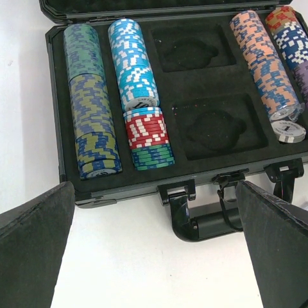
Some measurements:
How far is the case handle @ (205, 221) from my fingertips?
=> 14.9 centimetres
